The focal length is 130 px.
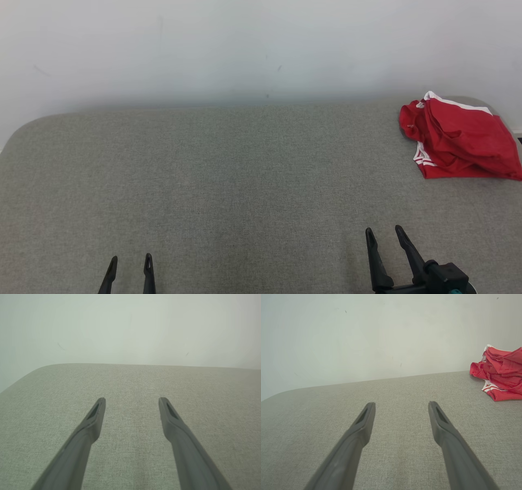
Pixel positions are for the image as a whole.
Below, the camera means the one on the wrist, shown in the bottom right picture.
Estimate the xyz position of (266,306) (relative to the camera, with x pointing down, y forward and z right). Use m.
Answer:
(-0.387, 0.661, -0.566)

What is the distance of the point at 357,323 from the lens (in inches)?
24.16

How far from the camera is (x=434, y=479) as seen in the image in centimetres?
15.4

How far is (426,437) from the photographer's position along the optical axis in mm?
209

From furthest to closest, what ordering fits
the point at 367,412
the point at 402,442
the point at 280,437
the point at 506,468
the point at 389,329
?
1. the point at 389,329
2. the point at 280,437
3. the point at 402,442
4. the point at 506,468
5. the point at 367,412

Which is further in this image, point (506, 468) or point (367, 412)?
point (506, 468)

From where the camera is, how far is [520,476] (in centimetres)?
13.1

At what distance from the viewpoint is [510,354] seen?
0.786 ft

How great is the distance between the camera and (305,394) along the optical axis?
18.30 inches

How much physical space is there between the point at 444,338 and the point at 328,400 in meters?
0.499

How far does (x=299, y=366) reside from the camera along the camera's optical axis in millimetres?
760

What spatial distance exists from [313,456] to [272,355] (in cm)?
78.6

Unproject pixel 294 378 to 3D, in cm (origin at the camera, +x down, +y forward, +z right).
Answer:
(-7.3, 79.9, -53.2)

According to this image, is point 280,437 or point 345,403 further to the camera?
point 345,403

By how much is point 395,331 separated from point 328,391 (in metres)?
0.364

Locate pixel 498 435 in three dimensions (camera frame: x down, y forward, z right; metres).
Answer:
(0.067, 0.183, 0.166)

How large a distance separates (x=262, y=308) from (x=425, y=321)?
74.2cm

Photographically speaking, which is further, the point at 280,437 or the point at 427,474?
the point at 280,437

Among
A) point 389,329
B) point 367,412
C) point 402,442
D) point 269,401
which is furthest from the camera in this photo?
point 389,329

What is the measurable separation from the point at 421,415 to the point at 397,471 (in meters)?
0.114

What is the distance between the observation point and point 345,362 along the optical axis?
70.0 cm

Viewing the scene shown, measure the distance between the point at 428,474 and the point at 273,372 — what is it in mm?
984

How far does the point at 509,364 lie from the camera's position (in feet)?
0.794
